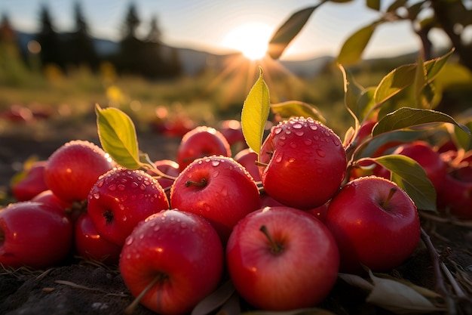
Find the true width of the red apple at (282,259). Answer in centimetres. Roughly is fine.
7
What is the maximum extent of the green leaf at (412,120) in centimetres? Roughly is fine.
7
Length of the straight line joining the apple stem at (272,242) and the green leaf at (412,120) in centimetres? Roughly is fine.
15
